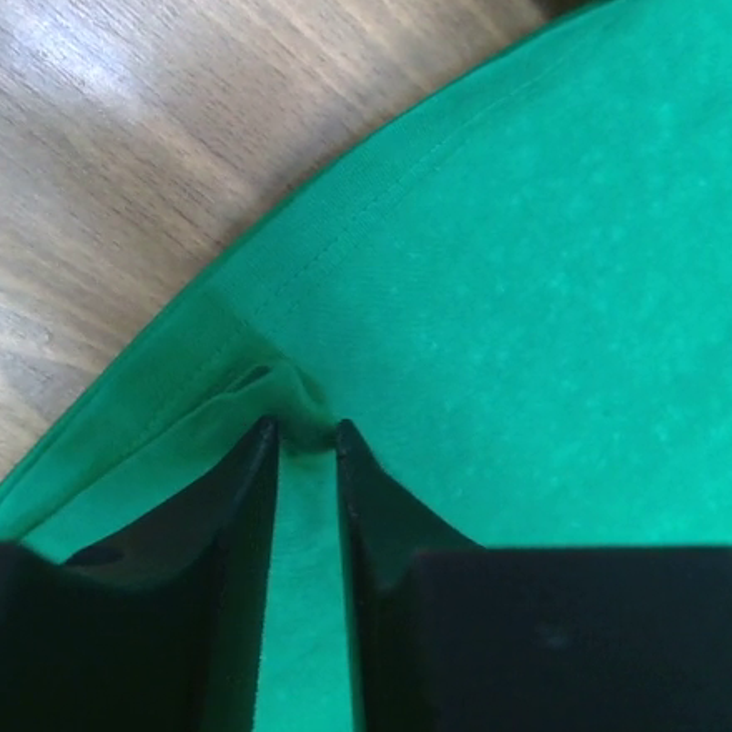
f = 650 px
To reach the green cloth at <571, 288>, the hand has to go right.
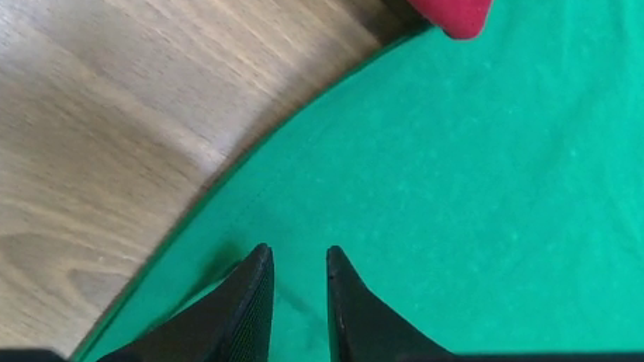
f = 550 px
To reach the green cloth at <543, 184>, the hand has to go right.
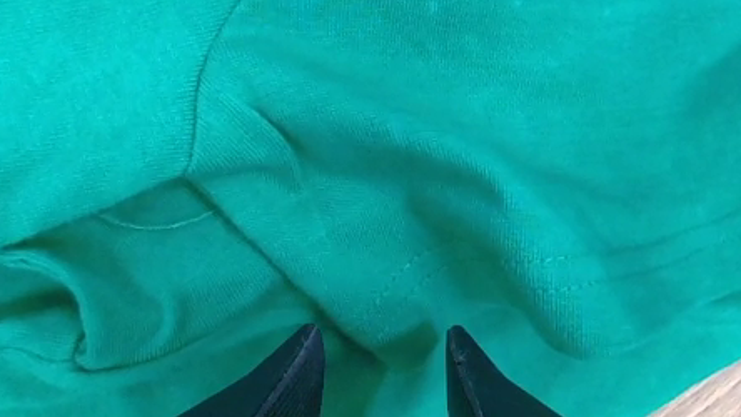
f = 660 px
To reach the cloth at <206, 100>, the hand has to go left.
